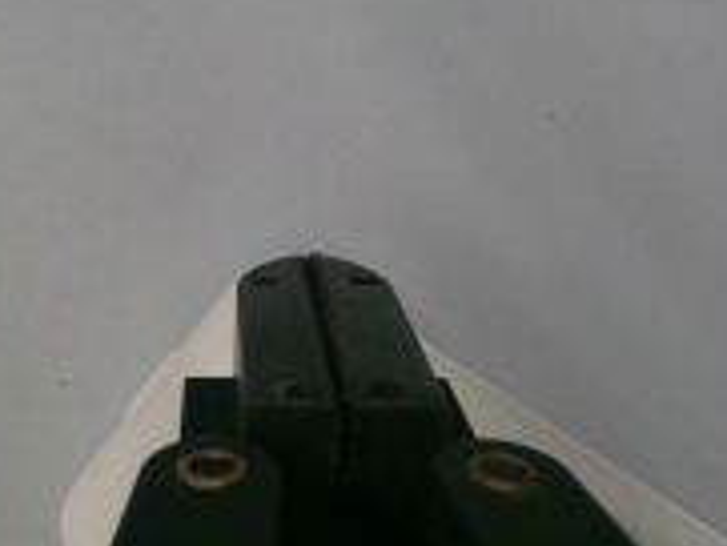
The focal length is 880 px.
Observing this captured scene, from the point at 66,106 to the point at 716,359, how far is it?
0.526 ft

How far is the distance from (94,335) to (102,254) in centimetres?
2.0

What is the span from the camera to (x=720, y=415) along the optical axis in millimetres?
185

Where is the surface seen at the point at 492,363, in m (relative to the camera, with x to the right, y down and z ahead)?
(0.026, 0.019, 0.190)

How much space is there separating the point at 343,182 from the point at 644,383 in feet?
0.251

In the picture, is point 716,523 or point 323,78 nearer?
point 716,523

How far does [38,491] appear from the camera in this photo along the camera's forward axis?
18.3 cm

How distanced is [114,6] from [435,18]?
0.085 meters

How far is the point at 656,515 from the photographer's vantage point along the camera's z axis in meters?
0.153

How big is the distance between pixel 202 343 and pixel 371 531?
0.307ft

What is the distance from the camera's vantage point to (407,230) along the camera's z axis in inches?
7.91

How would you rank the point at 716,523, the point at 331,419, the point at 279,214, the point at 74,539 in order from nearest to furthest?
the point at 331,419 → the point at 74,539 → the point at 716,523 → the point at 279,214

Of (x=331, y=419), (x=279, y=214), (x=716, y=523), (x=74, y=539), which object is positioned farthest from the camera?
(x=279, y=214)

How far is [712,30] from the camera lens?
216 mm

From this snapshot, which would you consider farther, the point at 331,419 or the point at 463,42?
the point at 463,42

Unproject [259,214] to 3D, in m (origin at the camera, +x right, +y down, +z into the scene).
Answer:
(-0.025, -0.014, 0.204)

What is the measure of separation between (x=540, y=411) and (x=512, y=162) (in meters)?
0.057

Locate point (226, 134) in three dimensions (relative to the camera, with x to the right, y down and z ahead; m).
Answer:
(-0.034, -0.034, 0.212)

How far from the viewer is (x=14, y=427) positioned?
18.8 centimetres

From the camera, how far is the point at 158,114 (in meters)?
0.214

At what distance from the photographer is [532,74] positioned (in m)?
0.214

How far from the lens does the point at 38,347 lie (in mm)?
194

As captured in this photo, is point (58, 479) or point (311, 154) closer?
point (58, 479)
